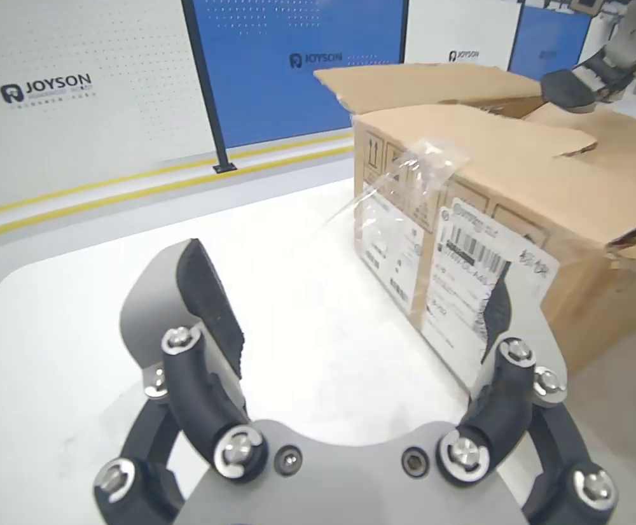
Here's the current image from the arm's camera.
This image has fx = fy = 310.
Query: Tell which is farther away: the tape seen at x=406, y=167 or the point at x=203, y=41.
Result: The point at x=203, y=41
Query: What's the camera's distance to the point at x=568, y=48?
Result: 2.92 m
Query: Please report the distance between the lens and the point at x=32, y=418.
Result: 0.24 m
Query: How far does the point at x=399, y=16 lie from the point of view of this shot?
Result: 2.03 m
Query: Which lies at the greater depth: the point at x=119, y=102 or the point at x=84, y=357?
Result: The point at x=119, y=102
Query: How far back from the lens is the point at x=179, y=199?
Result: 1.82 m
